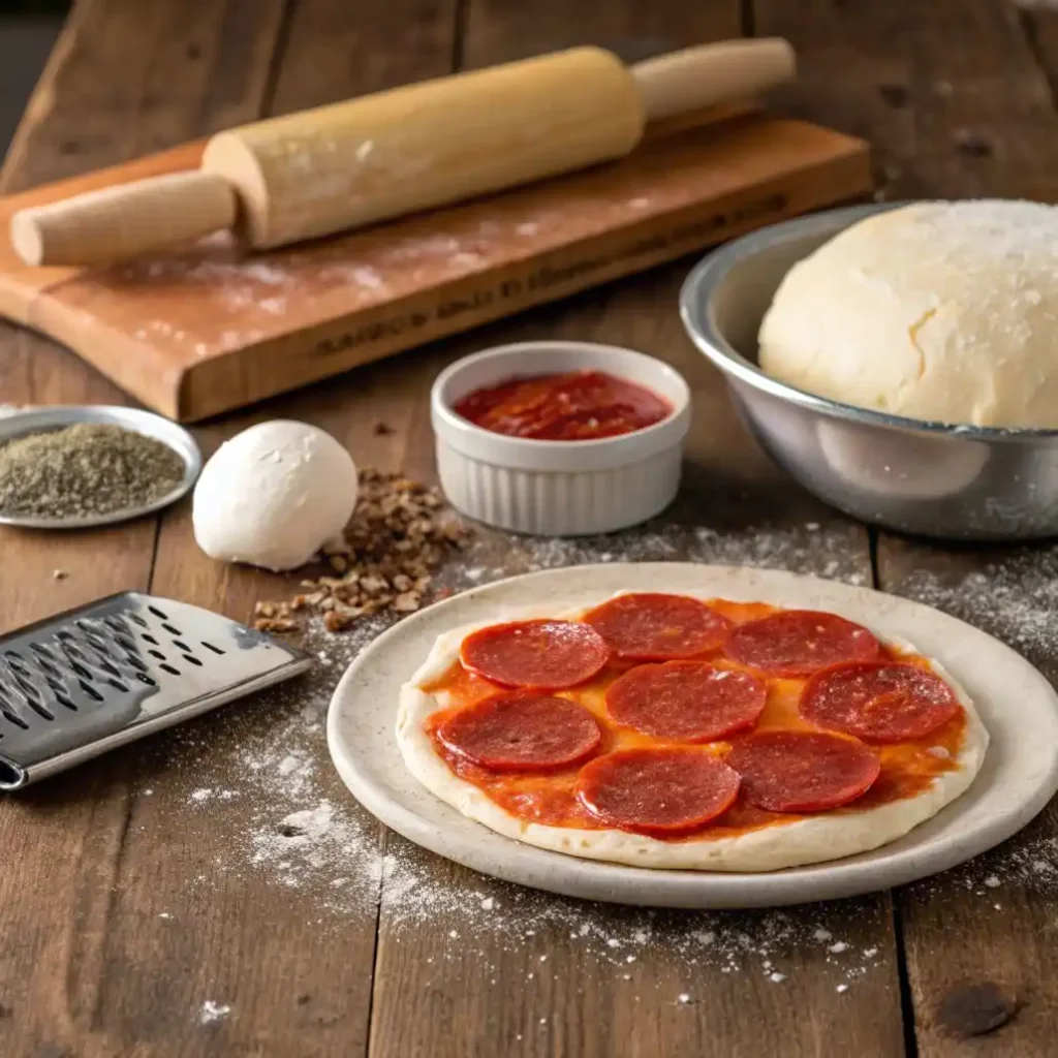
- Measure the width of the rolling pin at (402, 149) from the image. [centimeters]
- 5.5 cm.
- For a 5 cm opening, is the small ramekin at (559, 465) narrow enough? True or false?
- False.
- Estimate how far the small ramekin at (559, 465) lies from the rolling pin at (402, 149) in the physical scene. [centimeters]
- 25.7 cm.
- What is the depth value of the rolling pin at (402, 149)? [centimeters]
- 120.0 cm.
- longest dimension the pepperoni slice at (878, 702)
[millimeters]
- 53 mm.
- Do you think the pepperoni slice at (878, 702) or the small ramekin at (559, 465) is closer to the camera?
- The pepperoni slice.
